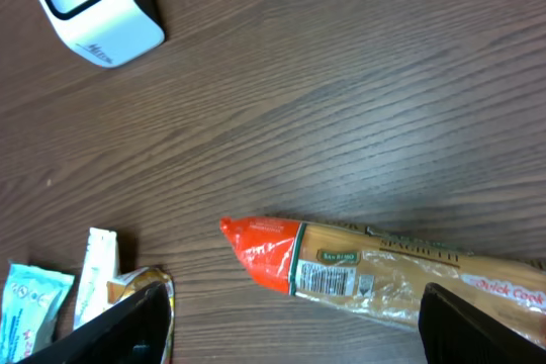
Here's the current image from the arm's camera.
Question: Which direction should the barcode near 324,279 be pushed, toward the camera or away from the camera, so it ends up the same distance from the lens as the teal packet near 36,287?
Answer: away from the camera

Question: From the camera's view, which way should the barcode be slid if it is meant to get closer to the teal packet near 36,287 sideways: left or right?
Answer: left

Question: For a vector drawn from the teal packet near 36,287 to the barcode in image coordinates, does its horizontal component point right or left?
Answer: right

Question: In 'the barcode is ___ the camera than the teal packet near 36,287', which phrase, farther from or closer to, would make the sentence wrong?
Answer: farther from

